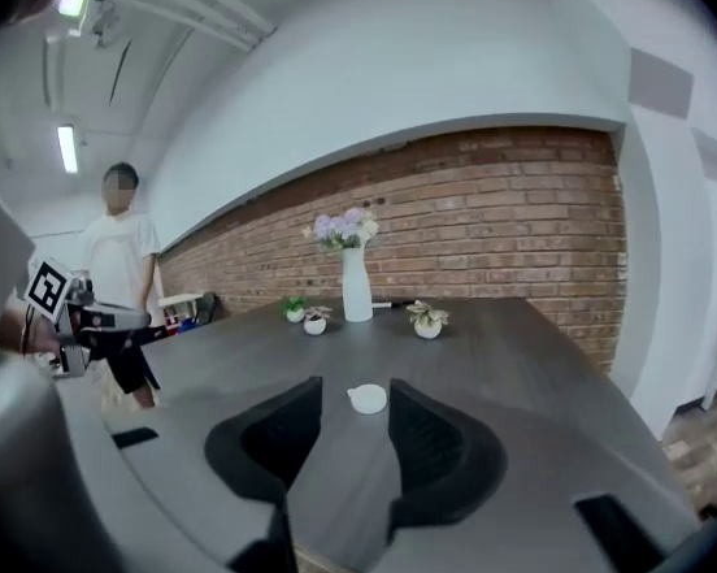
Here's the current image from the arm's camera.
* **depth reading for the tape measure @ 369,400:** 248 mm
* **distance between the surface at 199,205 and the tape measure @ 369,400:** 1928 mm
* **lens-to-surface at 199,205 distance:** 1319 mm
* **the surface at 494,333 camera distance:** 415 mm
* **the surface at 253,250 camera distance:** 1251 mm
